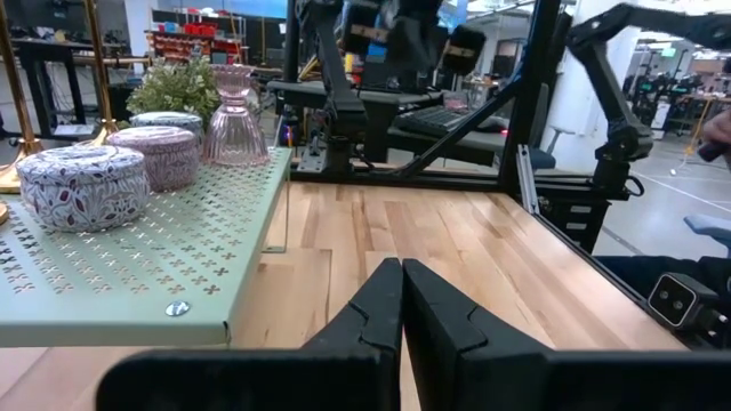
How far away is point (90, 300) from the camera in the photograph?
0.514 feet

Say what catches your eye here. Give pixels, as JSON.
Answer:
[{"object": "pink glass holder", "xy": [238, 120]}]

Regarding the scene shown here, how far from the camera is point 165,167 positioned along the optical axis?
0.27 m

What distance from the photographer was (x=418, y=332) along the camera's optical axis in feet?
0.27

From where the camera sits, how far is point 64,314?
0.485 feet

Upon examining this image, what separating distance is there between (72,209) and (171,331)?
113mm

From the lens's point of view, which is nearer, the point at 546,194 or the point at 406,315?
the point at 406,315

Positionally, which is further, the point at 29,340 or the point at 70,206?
the point at 70,206

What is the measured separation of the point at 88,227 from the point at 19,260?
0.118ft

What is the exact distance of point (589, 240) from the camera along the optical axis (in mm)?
852

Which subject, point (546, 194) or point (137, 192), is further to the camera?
point (546, 194)

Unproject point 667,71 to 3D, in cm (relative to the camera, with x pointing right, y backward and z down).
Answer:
(282.4, -345.8, -130.0)

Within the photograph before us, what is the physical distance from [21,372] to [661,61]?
182.74 inches

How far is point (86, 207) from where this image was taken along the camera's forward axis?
208 mm

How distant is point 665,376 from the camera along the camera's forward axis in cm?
3.5

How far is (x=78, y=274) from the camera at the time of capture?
172mm

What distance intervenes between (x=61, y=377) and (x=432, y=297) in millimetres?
314

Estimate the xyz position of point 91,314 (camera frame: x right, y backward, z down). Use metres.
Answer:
(-0.113, -0.149, 0.043)
